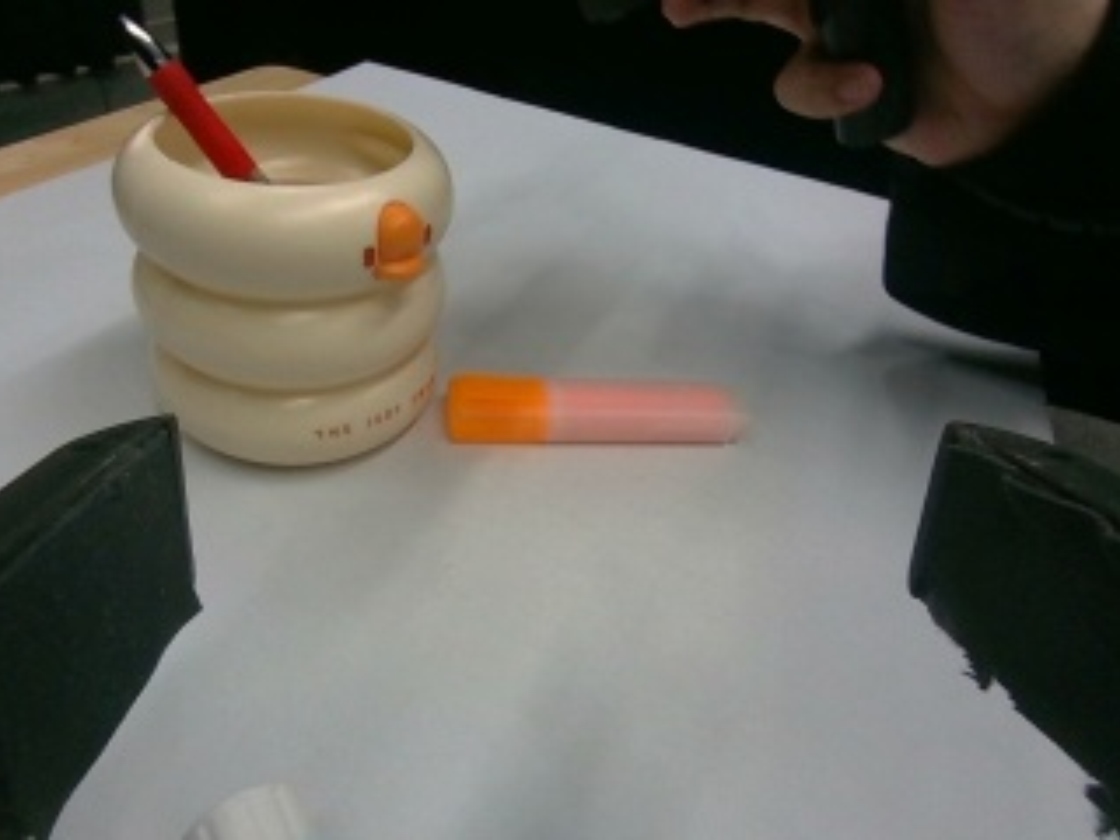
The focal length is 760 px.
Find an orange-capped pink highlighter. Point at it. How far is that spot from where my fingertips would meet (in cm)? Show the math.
Where the fingertips would meet: at (543, 471), depth ~ 11.4 cm
Orange-capped pink highlighter: at (593, 411), depth ~ 28.3 cm
Ahead = object depth - fingertip depth = 28.3 - 11.4 = 16.9 cm
Right of the fingertips ~ 3.3 cm
Down from the fingertips ~ -1.1 cm
Total distance = sqrt(ahead**2 + right**2 + down**2) = sqrt(16.9**2 + 3.3**2 + (-1.1)**2) = 17.3 cm
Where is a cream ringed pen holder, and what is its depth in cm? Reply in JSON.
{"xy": [285, 278], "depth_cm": 21.0}
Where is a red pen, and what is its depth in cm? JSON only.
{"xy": [197, 117], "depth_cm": 22.4}
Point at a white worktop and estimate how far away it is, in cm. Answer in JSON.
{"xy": [579, 666], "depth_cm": 21.5}
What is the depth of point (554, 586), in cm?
23.6
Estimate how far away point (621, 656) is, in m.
0.219
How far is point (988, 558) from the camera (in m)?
0.076
